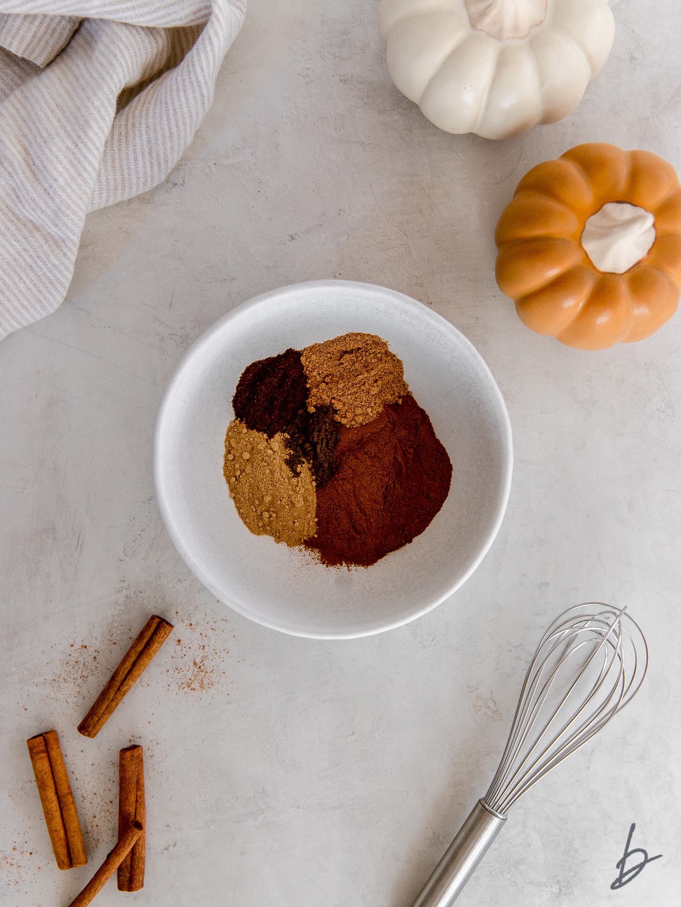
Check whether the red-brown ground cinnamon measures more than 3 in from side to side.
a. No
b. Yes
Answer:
a.
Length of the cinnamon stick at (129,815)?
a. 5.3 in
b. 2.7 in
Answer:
b.
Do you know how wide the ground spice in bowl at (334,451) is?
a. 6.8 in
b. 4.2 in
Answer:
b.
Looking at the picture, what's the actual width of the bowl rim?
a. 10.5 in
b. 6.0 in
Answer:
b.
